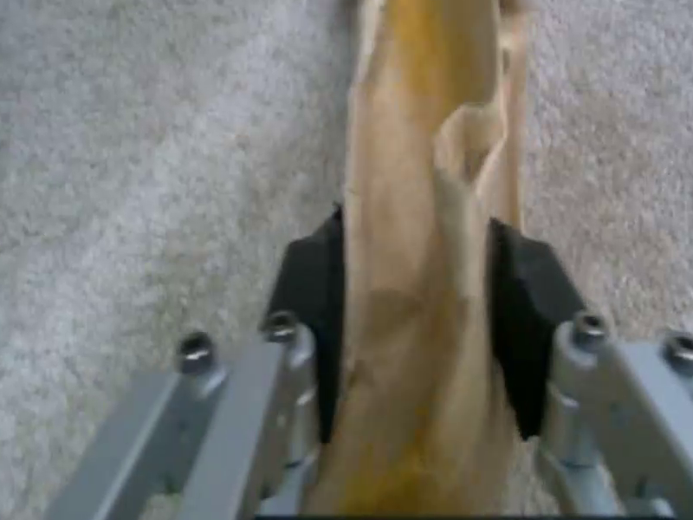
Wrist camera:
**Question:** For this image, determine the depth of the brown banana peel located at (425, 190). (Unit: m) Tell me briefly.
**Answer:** Roughly 0.125 m from the viewpoint.

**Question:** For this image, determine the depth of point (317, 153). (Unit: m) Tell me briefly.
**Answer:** Roughly 0.148 m from the viewpoint.

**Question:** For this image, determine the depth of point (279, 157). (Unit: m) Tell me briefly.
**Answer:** Roughly 0.147 m from the viewpoint.

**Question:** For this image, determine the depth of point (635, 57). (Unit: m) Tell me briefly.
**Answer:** Roughly 0.173 m from the viewpoint.

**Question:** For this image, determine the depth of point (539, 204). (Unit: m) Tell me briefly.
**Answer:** Roughly 0.143 m from the viewpoint.

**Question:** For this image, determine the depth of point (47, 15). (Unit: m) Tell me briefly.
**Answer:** Roughly 0.164 m from the viewpoint.

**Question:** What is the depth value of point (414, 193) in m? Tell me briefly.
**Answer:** Point (414, 193) sits about 0.125 m away.

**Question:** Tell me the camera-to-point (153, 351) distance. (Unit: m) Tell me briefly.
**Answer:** Estimated at 0.122 m.

